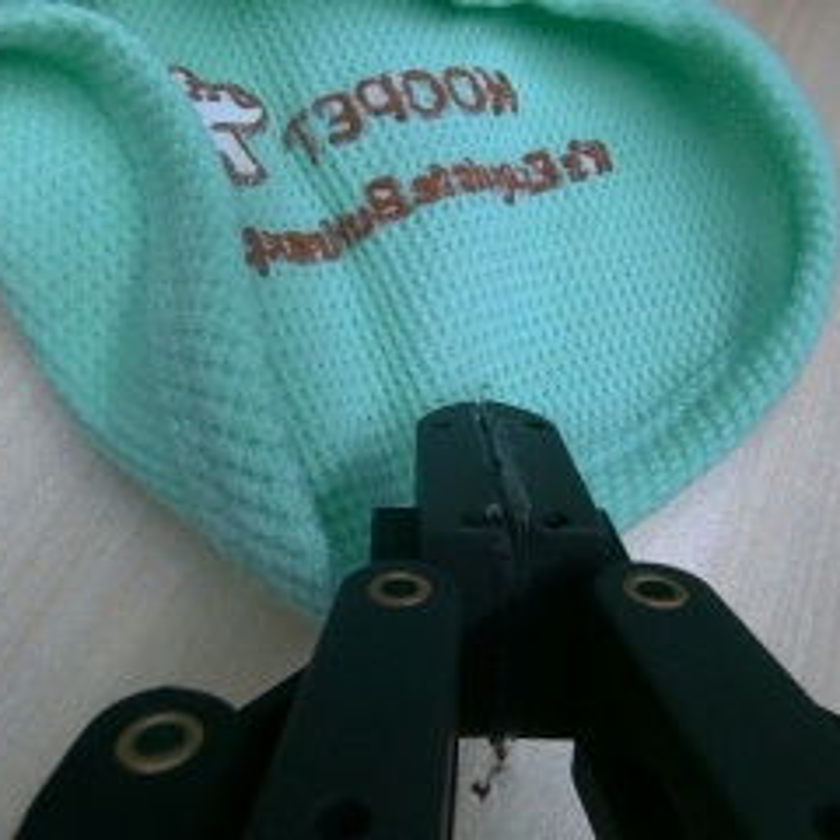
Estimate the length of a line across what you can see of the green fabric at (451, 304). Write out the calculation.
Real span ≈ 13.2 cm
Edge pixels: (8, 304), (827, 304)
Span in pixels = 827 − 8 = 819 px
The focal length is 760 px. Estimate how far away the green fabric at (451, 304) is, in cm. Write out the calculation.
Depth = focal length × real span ÷ span in pixels = 760 × 13.2 ÷ 819 = 12.2 cm
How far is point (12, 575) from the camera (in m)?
0.102
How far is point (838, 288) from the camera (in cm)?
14.3
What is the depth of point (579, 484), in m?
0.082
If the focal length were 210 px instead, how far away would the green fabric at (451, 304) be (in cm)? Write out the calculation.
Depth = focal length × real span ÷ span in pixels = 210 × 13.2 ÷ 819 = 3.4 cm
